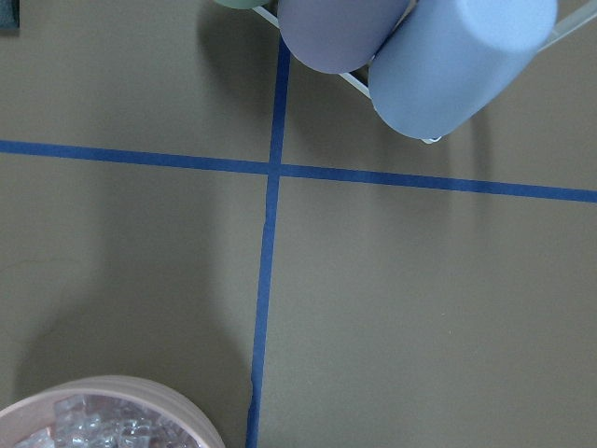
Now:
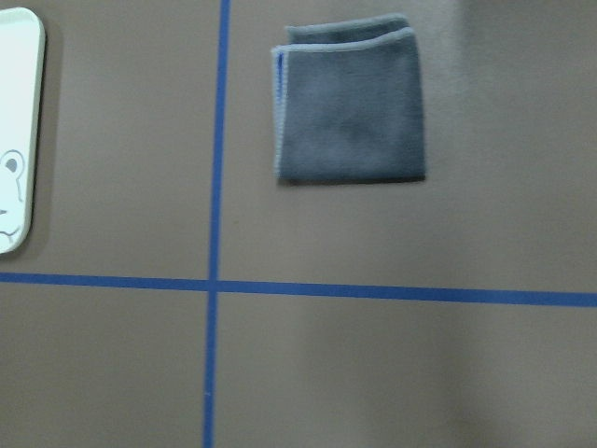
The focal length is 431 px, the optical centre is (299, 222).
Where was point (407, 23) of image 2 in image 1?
out of view
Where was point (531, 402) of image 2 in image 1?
[96, 243]
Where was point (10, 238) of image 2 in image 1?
out of view
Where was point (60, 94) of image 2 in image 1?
out of view
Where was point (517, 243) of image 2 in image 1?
[95, 103]
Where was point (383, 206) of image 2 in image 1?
out of view
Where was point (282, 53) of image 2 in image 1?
out of view
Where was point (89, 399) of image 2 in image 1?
out of view
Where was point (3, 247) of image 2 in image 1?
out of view
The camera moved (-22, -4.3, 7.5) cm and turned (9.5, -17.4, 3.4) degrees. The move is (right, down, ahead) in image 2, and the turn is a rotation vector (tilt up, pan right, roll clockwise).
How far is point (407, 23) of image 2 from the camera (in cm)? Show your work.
In image 1: out of view, so can't triangulate
Estimated depth ≈ 36.1 cm
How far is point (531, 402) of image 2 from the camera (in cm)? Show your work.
In image 1: (96, 243)
Lens distortion: small
Without the rotation = (96, 243) rotated by (-9.5, 17.4, -3.4) degrees = (241, 319)
Disparity in x = 241 − 531 = -290 px
Pixels from centre = 241 − 299 = -58 px
Depth = (focal length × move right − pixels from centre × move ahead) ÷ disparity = (431 × (-22) − (-58) × 7.5) ÷ (-290) = (-9482 − (-435)) ÷ (-290) = -9047 ÷ (-290) = 31.2 cm
